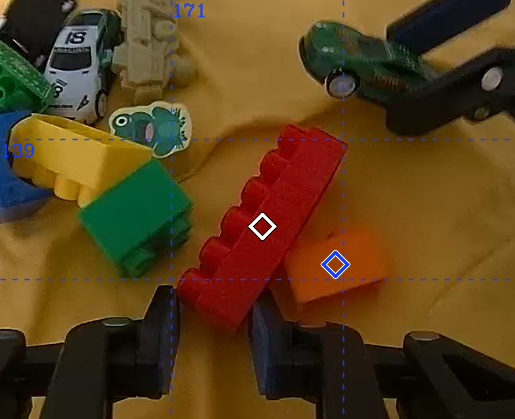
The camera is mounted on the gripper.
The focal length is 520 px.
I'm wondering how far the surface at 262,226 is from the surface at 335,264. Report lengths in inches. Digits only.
1.1
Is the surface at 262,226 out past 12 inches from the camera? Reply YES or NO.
NO
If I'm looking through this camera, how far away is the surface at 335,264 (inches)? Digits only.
6.1
